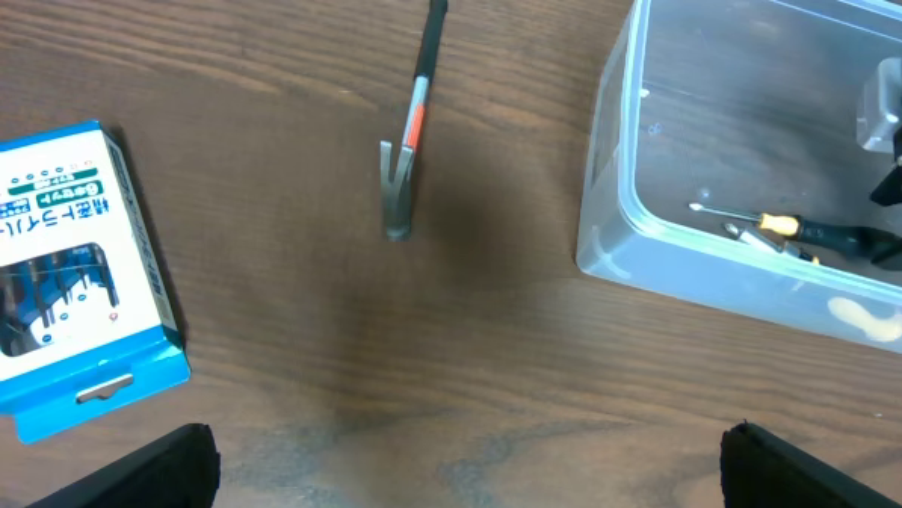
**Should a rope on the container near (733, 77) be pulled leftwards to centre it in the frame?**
yes

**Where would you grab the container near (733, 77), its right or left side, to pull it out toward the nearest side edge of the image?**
right

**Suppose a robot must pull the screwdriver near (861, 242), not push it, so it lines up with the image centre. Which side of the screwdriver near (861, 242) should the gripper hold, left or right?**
left

